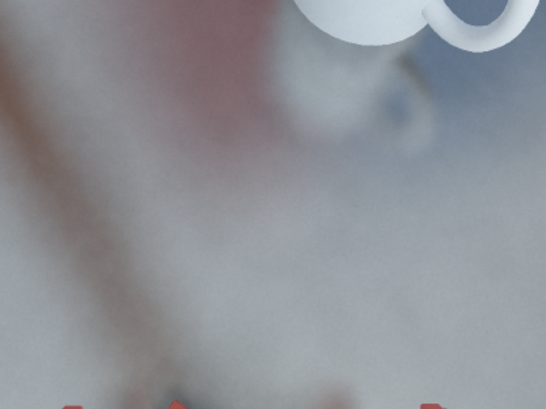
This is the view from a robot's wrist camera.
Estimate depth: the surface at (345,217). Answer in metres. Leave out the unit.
0.23
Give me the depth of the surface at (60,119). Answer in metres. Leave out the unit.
0.22
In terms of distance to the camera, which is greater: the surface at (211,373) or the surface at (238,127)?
surface at (238,127)
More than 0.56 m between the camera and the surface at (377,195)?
Nope.
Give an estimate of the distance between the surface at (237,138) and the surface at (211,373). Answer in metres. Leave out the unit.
0.10
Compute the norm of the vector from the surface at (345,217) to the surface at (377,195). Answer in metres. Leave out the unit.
0.02
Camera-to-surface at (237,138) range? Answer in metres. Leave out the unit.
0.23
